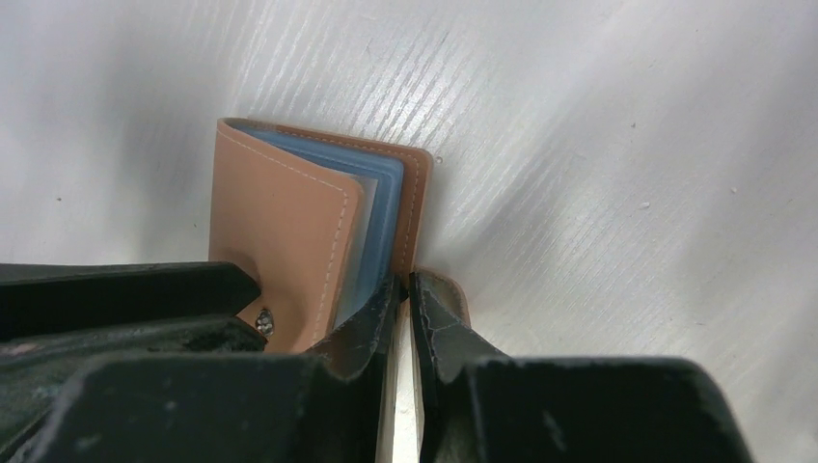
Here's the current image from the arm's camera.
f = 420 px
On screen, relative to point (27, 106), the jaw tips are lower.
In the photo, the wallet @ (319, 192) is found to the left of the gripper.
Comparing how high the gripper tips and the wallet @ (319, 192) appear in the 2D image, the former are lower.
